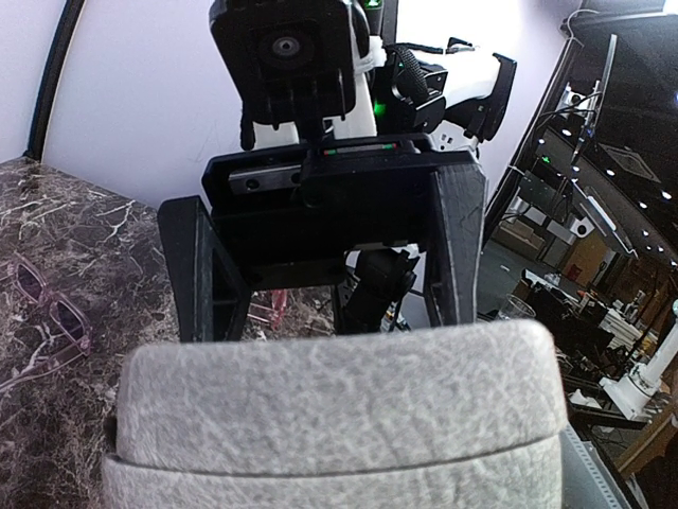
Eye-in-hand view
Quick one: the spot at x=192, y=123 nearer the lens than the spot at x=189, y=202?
no

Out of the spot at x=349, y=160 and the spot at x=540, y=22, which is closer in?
the spot at x=349, y=160

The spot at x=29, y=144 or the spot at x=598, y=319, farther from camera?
the spot at x=598, y=319

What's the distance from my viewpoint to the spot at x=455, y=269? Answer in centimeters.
about 11.2 centimetres

